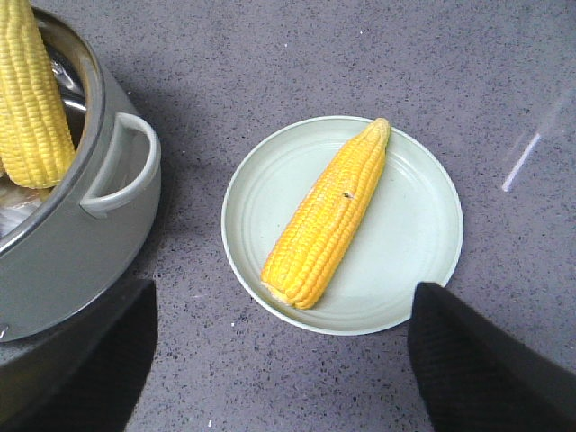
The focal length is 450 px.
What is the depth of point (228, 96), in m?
0.47
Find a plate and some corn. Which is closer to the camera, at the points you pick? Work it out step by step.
Plate: pixel (407, 243), depth ~ 37.0 cm
Corn: pixel (302, 261), depth ~ 32.7 cm
Comparison: 32.7 < 37.0
Answer: corn
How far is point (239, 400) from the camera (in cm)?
33.5
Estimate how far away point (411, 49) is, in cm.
48.0
